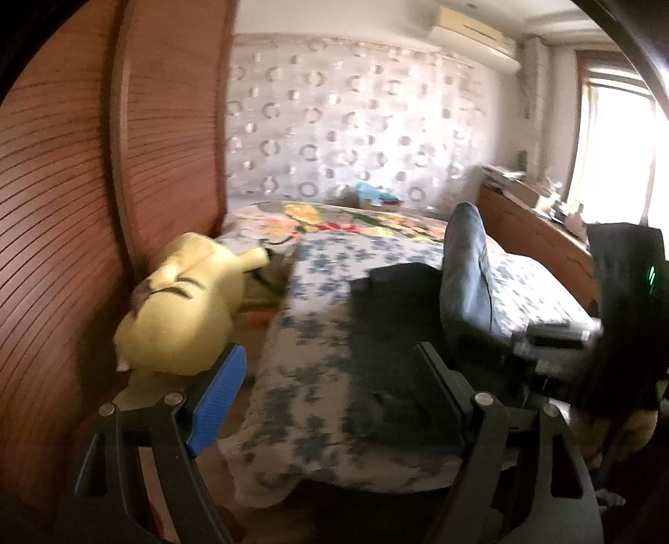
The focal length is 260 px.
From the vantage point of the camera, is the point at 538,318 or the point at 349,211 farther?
the point at 349,211

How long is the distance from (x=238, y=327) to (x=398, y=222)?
114.5 cm

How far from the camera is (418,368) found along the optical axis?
0.322 ft

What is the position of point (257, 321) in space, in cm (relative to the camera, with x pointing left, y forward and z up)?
(17.0, 59.7, -9.9)

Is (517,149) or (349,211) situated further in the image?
(517,149)

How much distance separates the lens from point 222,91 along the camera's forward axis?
862 mm

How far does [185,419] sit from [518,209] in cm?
221.6

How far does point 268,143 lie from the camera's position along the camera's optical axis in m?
1.859

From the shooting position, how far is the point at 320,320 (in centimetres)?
32.4

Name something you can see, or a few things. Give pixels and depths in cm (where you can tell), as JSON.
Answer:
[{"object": "brown ribbed wooden wardrobe doors", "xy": [63, 209]}, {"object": "yellow plush toy", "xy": [180, 314], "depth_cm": 37.8}, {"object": "dark garment", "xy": [393, 318], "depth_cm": 31.3}]

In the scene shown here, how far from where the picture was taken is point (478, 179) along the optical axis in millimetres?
1980

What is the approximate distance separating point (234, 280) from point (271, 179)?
1.692 metres

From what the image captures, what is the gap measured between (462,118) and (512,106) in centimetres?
66.1

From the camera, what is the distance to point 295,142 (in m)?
1.868

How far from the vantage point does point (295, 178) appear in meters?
2.037

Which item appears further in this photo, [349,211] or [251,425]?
[349,211]

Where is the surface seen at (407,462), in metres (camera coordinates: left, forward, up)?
(-0.069, 0.175, -0.158)

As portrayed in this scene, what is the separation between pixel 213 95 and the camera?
809 mm
